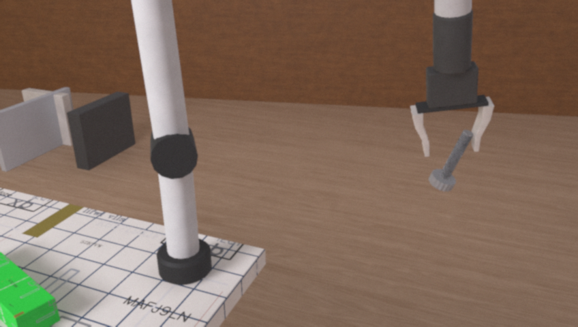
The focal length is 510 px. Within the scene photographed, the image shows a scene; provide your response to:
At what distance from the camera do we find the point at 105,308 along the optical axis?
2.138ft

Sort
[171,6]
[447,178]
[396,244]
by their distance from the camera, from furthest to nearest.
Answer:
[396,244]
[447,178]
[171,6]

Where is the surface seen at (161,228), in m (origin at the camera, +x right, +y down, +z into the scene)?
(-0.204, 0.104, 0.825)

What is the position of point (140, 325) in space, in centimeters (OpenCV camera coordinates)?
(-18.0, 19.7, 62.5)

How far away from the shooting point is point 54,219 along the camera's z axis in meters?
0.85

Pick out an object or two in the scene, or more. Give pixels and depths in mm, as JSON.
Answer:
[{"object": "bolt", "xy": [445, 175], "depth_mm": 771}]

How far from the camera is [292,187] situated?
2.75 metres

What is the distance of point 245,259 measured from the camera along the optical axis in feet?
2.45

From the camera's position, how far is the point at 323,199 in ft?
8.62

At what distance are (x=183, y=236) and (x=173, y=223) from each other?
24mm

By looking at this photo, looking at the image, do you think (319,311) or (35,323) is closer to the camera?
(35,323)

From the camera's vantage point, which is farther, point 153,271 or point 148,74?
point 153,271

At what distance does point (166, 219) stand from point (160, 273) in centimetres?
8.3

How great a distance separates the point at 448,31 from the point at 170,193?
39.9 cm

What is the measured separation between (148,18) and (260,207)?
2.03m

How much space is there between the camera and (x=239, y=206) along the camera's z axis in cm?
256.8

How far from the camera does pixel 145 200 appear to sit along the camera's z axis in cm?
261.9

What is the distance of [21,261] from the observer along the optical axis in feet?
2.44
